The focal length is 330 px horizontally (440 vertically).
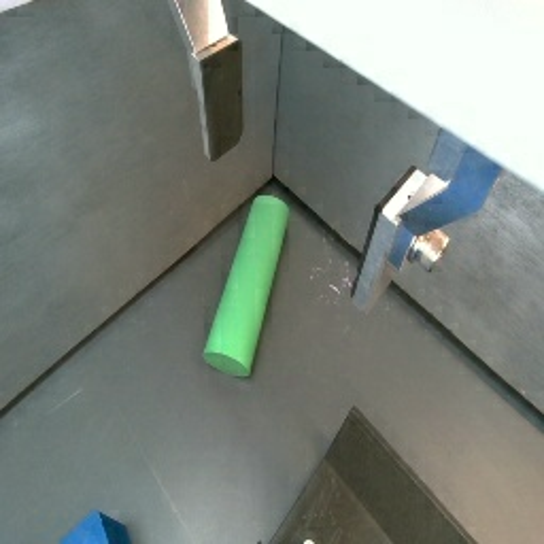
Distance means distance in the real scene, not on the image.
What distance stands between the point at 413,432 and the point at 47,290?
1.081 feet

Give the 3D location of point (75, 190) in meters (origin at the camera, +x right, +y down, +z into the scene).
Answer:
(-0.173, -0.057, 0.300)

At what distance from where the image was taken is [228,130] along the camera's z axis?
0.173 m

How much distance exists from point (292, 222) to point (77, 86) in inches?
9.25

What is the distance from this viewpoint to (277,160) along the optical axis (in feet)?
1.340

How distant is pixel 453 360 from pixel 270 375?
6.72 inches

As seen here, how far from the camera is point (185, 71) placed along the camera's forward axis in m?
0.347

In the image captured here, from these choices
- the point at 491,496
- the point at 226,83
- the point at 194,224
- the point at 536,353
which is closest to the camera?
the point at 226,83

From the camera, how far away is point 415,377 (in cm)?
30.0

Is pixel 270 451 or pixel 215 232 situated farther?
pixel 215 232

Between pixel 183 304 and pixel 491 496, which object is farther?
pixel 183 304

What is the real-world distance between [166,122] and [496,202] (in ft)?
1.043

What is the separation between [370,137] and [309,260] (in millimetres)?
117

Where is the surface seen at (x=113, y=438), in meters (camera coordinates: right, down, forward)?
(-0.126, 0.102, 0.274)

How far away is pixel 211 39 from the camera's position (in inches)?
5.87

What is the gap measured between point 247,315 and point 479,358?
0.218 m

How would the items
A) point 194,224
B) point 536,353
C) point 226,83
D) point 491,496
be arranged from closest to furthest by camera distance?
point 226,83 → point 491,496 → point 536,353 → point 194,224

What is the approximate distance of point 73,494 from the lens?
10.04 inches

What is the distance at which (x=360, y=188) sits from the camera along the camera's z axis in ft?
1.163

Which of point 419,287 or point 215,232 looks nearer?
point 419,287

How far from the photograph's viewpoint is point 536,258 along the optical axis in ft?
0.916

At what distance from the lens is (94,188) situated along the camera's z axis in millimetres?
308

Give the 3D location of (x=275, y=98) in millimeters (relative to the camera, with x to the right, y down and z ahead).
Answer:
(12, -161, 406)
